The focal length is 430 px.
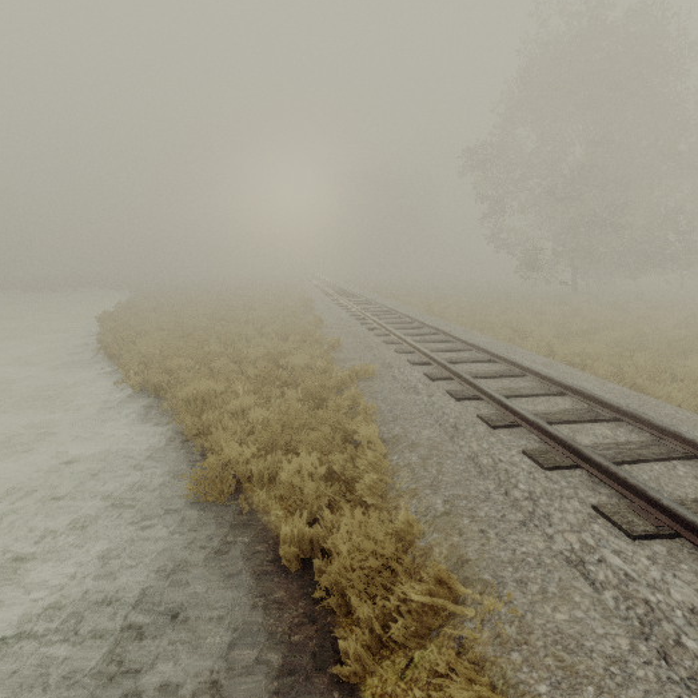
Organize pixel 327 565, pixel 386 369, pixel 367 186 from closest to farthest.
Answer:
1. pixel 327 565
2. pixel 386 369
3. pixel 367 186

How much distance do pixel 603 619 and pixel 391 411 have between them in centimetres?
432

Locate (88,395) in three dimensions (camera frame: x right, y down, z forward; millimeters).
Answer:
(-6292, 1118, 10162)

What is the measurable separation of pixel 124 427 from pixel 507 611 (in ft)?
24.3

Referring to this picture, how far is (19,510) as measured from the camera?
18.6 feet

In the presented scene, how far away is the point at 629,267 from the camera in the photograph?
2599 cm

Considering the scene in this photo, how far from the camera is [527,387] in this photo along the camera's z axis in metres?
7.91

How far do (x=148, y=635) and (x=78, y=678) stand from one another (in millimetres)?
538

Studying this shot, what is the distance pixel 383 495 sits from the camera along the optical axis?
17.1 ft

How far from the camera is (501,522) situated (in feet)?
14.0

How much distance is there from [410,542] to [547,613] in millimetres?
1387

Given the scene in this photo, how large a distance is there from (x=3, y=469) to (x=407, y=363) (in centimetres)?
776

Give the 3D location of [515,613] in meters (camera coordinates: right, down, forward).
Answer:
(1.20, 1.91, 3.21)

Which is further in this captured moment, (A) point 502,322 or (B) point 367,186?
(B) point 367,186

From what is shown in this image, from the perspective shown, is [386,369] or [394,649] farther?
[386,369]

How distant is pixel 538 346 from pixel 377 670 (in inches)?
481

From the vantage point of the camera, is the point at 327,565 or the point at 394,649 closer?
the point at 394,649

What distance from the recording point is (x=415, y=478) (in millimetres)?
5157

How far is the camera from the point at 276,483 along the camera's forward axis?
5.74m

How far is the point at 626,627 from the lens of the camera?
122 inches

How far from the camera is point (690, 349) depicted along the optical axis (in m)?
12.7

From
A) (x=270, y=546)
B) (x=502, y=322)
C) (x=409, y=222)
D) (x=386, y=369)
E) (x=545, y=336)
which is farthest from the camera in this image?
(x=409, y=222)
